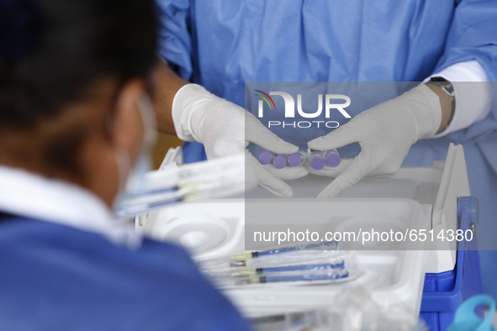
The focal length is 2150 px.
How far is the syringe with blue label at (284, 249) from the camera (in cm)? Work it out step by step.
Edges: (232, 257), (338, 245)
Actual size ≈ 9.7 cm
Size in pixels = sqrt((338 - 232)^2 + (257 - 245)^2) = 107 px
Depth = focal length * actual size / size in pixels = 2150 * 9.7 / 107 = 194.9 cm
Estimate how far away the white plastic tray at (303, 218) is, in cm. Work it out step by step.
Edges: (135, 229), (464, 158)
Actual size ≈ 31.5 cm
Size in pixels = sqrt((464 - 135)^2 + (229 - 158)^2) = 337 px
Depth = focal length * actual size / size in pixels = 2150 * 31.5 / 337 = 201.0 cm
